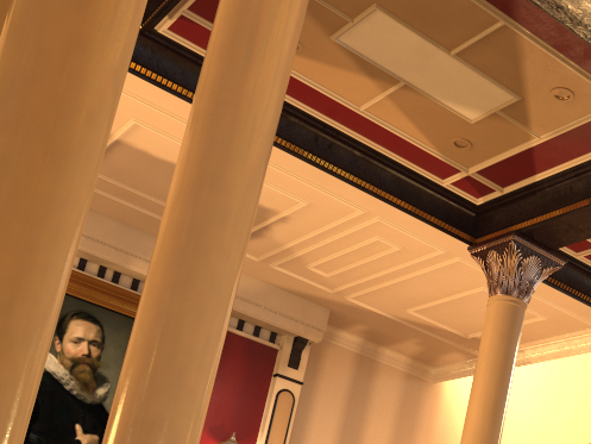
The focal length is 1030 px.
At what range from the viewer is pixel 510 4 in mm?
6976

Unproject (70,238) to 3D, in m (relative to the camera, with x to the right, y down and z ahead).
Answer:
(-0.64, 0.06, 3.21)

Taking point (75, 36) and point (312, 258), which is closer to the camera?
point (75, 36)

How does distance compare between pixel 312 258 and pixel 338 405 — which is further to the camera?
pixel 338 405

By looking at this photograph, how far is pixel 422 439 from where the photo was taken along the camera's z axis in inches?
572

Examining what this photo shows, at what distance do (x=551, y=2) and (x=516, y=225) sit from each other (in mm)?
3134

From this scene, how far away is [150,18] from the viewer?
781 cm

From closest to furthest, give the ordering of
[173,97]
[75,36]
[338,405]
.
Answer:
[75,36] → [173,97] → [338,405]

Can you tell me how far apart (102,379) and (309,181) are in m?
3.75

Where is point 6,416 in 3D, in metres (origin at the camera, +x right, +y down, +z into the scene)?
(-0.78, 0.53, 2.95)

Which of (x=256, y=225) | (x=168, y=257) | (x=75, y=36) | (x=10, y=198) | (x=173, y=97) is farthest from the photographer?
(x=256, y=225)

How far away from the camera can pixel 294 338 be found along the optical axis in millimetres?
13531

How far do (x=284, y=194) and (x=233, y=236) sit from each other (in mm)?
6330

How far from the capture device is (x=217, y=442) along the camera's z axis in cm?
1279

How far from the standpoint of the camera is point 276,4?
185 inches

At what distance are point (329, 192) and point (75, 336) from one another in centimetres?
372

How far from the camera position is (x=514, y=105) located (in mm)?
7983

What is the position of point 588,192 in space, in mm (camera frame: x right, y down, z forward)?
(2330, -280, 8446)

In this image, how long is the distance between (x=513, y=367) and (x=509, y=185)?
5.13 ft

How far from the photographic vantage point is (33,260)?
3.09 m

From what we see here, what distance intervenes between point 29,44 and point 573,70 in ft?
15.9

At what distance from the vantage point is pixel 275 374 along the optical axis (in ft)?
43.7
